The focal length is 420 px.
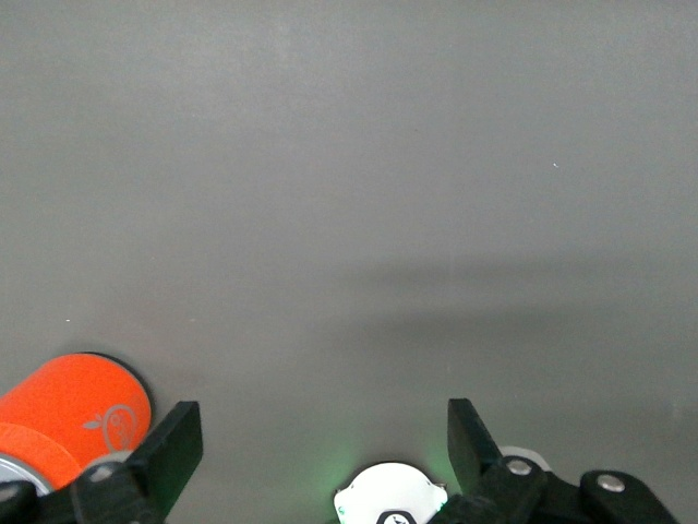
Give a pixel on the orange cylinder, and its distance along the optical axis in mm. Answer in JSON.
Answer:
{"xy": [65, 415], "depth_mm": 508}

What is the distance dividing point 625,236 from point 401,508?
1.665 feet

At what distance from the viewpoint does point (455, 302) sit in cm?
61.2

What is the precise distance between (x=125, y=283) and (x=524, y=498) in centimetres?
62.2

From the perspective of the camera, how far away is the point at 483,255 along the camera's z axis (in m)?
0.593

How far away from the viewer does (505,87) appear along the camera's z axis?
532 millimetres

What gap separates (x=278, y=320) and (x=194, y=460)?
47.4 cm

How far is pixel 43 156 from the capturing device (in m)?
0.550

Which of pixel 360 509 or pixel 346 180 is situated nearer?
pixel 346 180

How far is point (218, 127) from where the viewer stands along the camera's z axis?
1.779 ft

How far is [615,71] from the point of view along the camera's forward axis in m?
0.527

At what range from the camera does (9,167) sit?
0.554 meters

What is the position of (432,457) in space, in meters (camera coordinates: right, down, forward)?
(0.131, 0.312, 0.687)

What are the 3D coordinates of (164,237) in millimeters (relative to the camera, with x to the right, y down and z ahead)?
(-260, -40, 582)

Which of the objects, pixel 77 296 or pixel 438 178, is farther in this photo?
pixel 77 296

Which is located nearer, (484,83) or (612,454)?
(484,83)

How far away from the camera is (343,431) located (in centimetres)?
67.1

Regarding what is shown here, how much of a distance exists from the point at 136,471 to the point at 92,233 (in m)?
0.563
